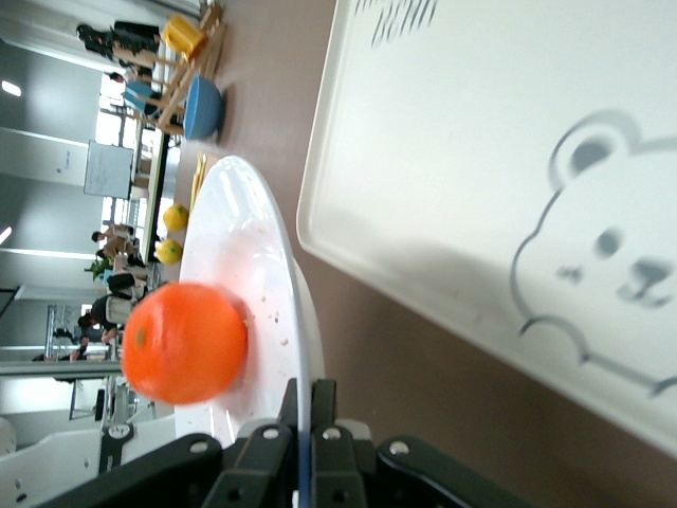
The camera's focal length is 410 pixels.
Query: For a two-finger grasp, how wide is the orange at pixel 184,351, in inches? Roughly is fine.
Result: 3 inches
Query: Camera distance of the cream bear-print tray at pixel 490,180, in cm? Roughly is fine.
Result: 21 centimeters
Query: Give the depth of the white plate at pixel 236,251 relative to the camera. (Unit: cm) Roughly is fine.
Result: 25 centimeters
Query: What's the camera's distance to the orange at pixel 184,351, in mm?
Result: 230 millimeters
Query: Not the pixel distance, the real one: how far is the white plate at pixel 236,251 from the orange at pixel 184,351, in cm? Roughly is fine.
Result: 6 centimeters
